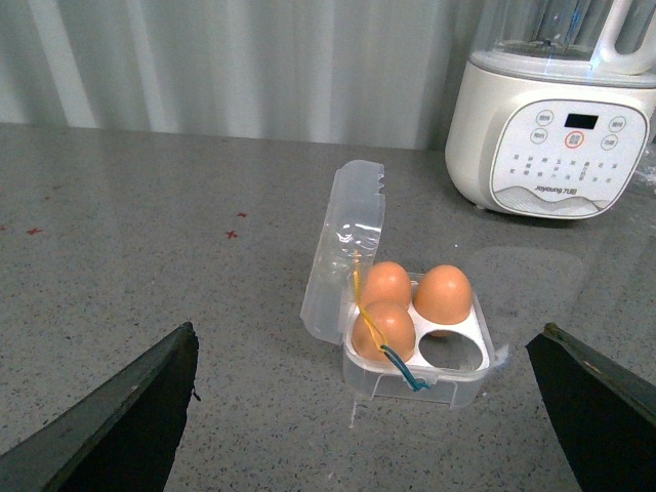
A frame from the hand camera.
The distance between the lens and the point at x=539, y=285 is 39.9cm.
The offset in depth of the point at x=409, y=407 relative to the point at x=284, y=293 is -9.3cm.
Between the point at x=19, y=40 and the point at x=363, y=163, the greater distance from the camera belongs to the point at x=19, y=40.
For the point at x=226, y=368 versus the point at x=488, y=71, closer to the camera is the point at x=226, y=368.
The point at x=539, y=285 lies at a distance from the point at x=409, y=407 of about 21.2cm.
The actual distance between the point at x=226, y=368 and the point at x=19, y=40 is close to 72.2cm.
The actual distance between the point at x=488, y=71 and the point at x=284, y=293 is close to 33.9cm.
